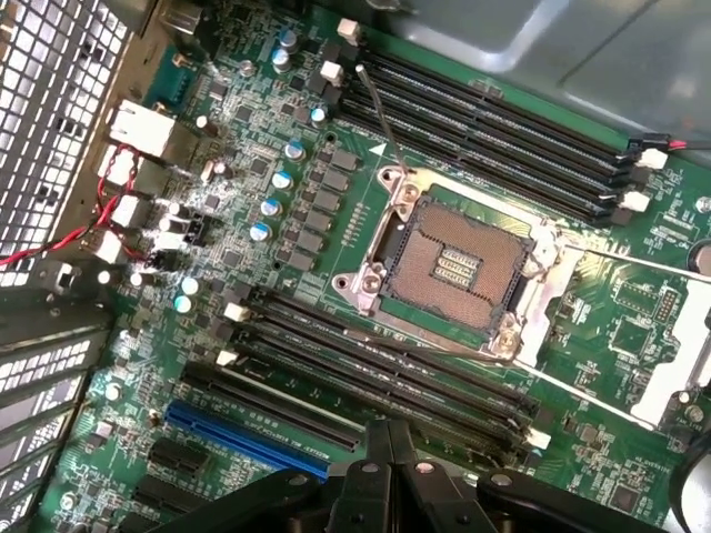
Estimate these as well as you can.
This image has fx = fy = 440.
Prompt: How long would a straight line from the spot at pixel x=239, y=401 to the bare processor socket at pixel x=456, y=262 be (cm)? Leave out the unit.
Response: 12.1

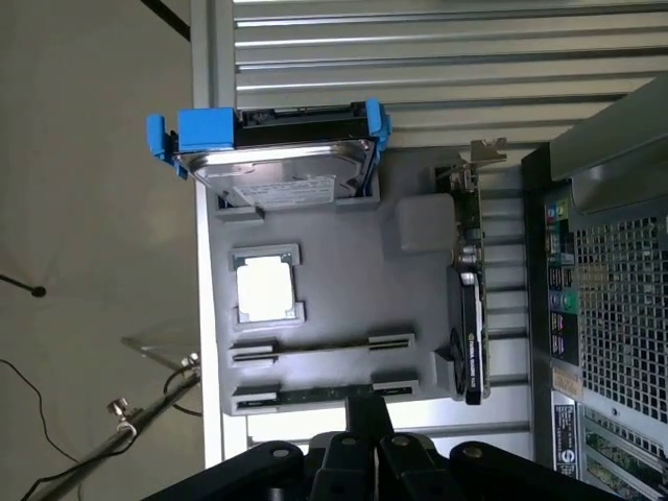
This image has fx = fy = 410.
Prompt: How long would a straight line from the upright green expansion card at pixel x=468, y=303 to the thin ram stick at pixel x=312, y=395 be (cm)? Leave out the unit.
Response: 14.7

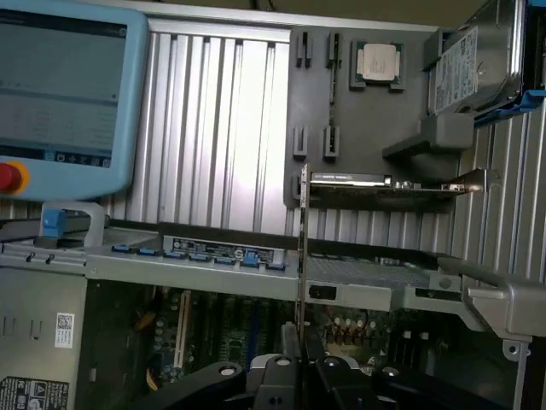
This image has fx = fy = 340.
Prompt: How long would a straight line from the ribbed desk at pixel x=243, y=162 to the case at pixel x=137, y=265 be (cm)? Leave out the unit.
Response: 20.4

